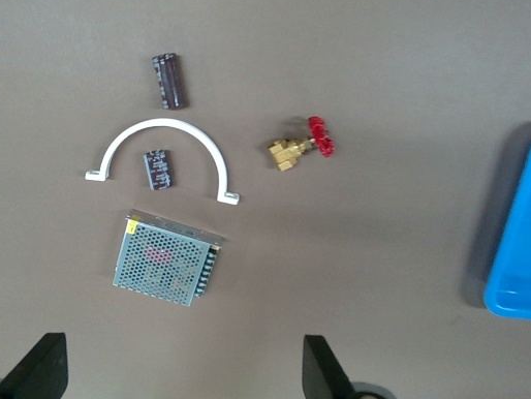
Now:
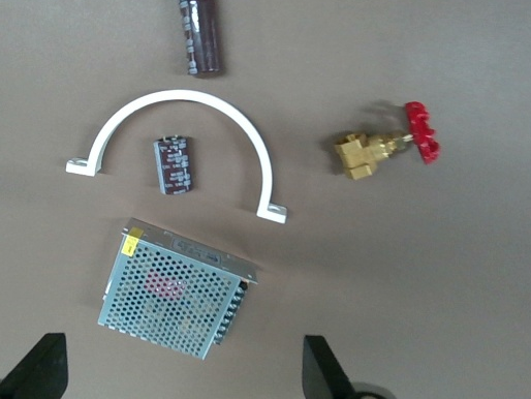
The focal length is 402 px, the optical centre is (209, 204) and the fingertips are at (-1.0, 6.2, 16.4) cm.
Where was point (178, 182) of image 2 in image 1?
[162, 181]
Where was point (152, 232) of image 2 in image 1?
[147, 217]
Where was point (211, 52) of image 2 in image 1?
[176, 93]
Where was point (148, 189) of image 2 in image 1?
[142, 188]
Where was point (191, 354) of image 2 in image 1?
[179, 302]
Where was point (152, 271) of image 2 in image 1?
[148, 243]
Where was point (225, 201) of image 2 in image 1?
[196, 192]
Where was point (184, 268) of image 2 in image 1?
[170, 240]
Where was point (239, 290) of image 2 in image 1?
[210, 255]
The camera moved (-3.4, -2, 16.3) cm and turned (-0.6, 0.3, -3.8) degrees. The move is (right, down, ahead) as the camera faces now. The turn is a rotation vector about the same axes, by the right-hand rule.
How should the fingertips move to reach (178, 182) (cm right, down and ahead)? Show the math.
Match in image 1: (162, 181)
Lens distortion: small, but the parallax is too slight for a reliable depth
Depth ≈ 34.2 cm
Right of the camera = (x - centre x) * depth / focal length = (178 - 209) * 34.2 / 402 = -2.6 cm
Down from the camera = (y - centre y) * depth / focal length = (182 - 204) * 34.2 / 402 = -1.9 cm
From the fingertips = (right, down, depth) - fingertips = (-2.6, -1.9, 34.2) - (-1.0, 6.2, 16.4) = (-1.6, -8.1, 17.8) cm
Between the fingers? no
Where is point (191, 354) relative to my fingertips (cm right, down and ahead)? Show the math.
Match in image 1: (179, 302)
Lens distortion: small
With the camera's turn undone = (179, 302) rotated by (0.6, -0.3, 3.8) degrees = (171, 295)
Parallax in y = 295 - 354 = -59 px
Pixels from centre = 295 - 204 = 91 px
Depth = (focal length * move down - pixels from centre * move ahead) / parallax = (402 * (-2) - 91 * 16.3) / (-59) = (-804 - 1483.3) / (-59) = -2287.3 / (-59) = 38.8 cm
Right of the camera = (x - centre x) * depth / focal length = (191 - 209) * 38.8 / 402 = -1.7 cm
Down from the camera = (y - centre y) * depth / focal length = (354 - 204) * 38.8 / 402 = 14.5 cm
From the fingertips = (right, down, depth) - fingertips = (-1.7, 14.5, 38.8) - (-1.0, 6.2, 16.4) = (-0.7, 8.3, 22.4) cm
Between the fingers? no
